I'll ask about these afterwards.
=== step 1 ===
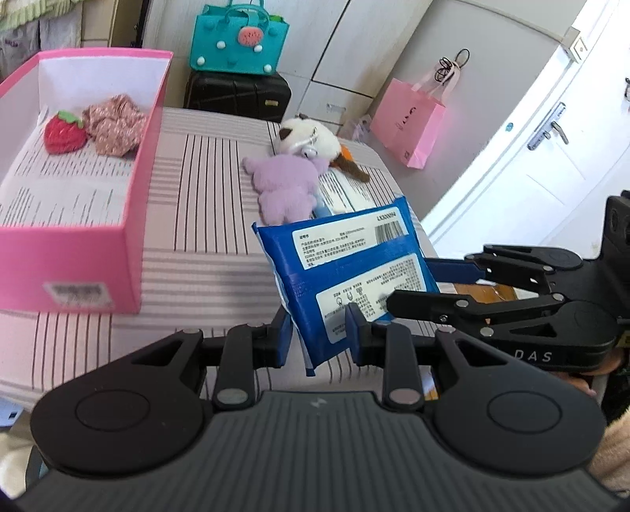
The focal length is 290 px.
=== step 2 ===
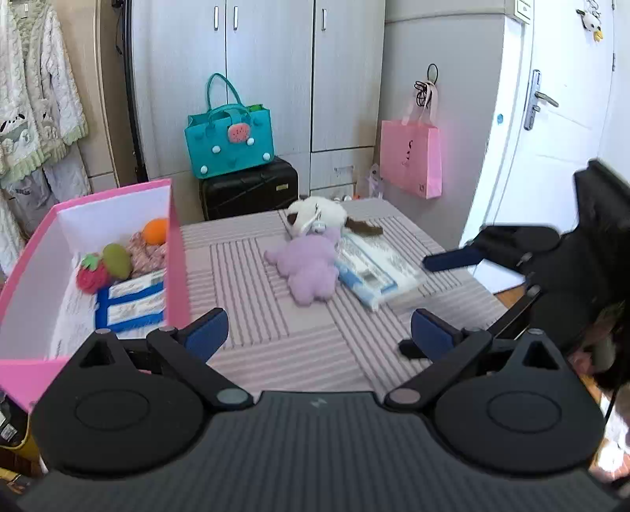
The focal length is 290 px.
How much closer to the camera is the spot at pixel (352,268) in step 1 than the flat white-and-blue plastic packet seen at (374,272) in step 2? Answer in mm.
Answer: 198
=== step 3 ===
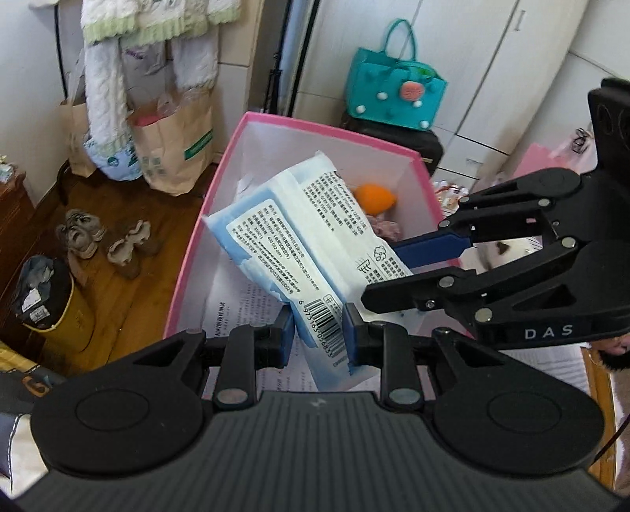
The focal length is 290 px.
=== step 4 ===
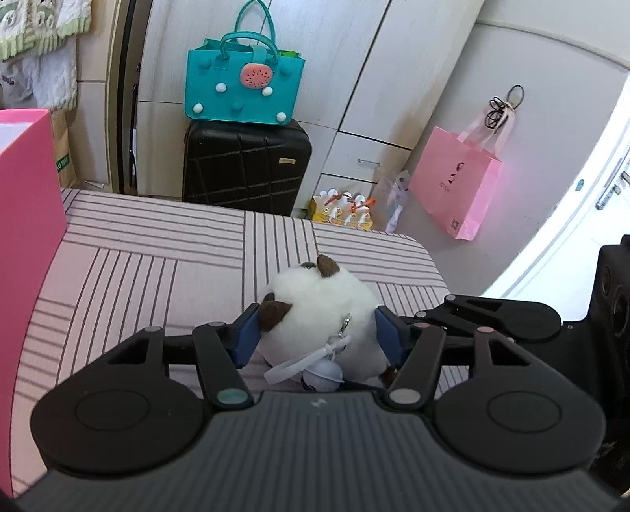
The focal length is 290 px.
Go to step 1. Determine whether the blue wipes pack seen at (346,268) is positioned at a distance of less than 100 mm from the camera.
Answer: No.
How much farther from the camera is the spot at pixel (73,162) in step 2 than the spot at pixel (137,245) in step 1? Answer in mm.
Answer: 661
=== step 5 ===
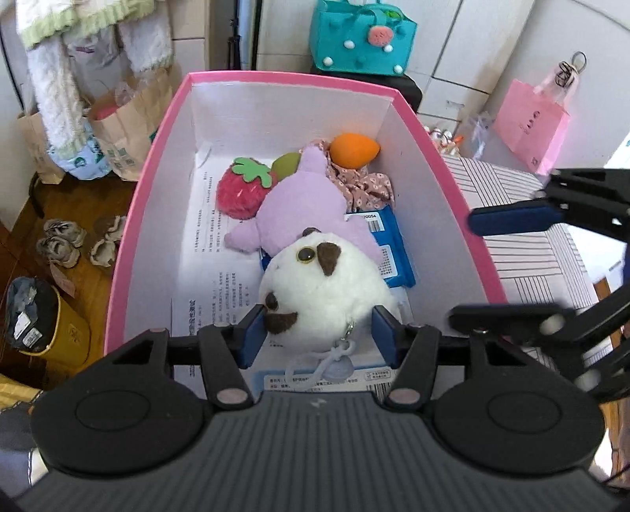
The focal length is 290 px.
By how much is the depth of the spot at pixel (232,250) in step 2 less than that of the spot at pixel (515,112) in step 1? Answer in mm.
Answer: 246
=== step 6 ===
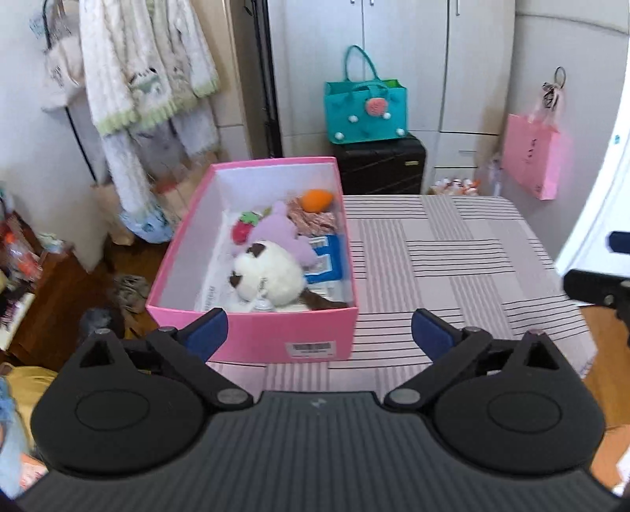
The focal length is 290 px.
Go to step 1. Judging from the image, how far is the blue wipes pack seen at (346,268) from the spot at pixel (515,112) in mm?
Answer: 872
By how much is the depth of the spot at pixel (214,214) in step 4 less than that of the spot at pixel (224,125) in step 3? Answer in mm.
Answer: 914
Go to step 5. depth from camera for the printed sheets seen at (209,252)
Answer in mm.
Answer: 245
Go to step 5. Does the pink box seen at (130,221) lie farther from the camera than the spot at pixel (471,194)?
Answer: No.
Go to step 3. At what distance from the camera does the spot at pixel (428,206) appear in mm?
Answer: 285
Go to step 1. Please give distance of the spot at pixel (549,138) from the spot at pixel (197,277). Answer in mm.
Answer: 1086
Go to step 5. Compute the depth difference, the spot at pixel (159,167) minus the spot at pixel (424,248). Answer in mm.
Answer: -60
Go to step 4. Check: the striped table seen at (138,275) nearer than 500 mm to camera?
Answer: Yes.
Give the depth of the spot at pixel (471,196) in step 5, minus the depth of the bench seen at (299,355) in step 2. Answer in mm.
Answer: 77
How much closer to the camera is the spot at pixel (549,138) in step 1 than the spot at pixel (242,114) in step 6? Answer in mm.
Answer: 487
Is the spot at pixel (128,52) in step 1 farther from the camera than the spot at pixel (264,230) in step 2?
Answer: No.
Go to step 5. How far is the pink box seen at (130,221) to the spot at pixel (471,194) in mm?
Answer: 397
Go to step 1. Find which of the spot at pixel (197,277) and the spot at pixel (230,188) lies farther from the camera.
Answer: spot at pixel (230,188)
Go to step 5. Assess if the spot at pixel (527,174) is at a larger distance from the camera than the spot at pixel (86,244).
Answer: No.
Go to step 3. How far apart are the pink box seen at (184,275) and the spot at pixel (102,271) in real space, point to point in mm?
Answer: 1038
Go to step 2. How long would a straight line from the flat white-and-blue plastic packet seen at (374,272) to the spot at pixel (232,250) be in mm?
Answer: 210
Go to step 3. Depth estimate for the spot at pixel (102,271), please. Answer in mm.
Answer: 895
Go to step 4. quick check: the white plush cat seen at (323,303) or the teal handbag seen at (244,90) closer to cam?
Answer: white plush cat
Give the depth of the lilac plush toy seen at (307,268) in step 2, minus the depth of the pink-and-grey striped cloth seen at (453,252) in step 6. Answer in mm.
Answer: -87
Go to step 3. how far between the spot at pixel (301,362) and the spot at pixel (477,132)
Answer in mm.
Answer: 1243
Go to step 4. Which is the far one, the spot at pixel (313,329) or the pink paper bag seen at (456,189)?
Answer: pink paper bag seen at (456,189)
